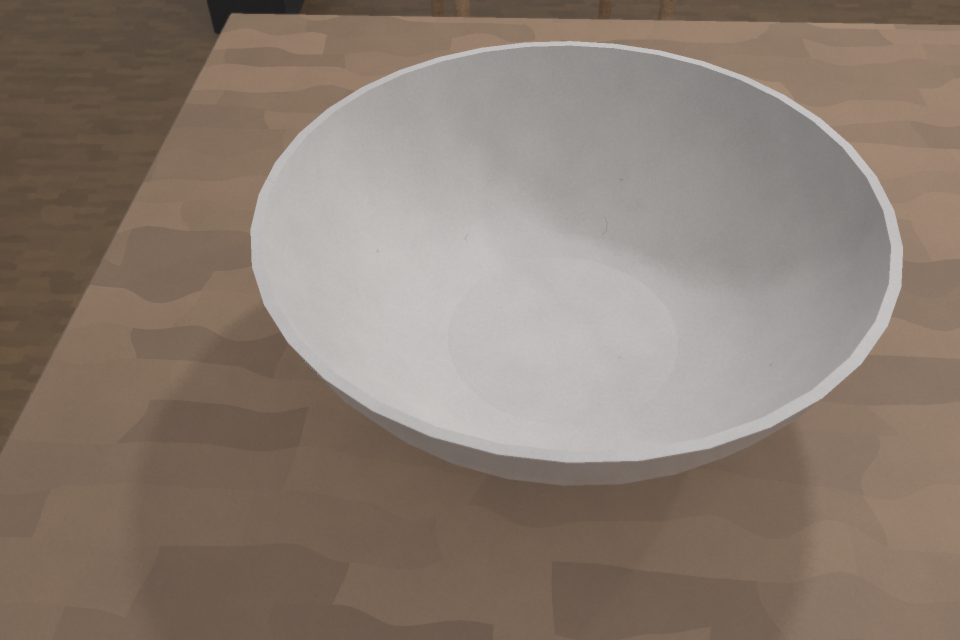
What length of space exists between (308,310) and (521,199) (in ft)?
0.335

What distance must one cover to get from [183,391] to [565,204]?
0.475 ft

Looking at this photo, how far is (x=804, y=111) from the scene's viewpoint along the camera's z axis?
0.292 meters

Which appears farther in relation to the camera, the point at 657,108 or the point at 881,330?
the point at 657,108

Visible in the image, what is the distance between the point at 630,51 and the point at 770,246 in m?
0.082

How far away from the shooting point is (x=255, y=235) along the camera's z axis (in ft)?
0.842

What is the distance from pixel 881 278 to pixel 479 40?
0.253 m

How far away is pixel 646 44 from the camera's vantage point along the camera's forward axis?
1.428 ft

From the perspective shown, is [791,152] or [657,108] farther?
[657,108]

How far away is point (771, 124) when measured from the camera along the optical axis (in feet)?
0.988

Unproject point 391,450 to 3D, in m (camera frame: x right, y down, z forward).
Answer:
(-0.026, 0.038, 0.277)

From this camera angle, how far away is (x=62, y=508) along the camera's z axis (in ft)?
0.870

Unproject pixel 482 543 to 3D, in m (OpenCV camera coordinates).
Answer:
(0.001, 0.061, 0.254)

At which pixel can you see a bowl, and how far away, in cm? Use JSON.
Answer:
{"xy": [576, 259], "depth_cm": 32.7}

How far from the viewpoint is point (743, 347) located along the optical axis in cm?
28.6

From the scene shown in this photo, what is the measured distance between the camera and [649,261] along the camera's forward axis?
0.323 m

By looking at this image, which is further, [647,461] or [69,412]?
[69,412]

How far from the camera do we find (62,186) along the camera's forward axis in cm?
181.5
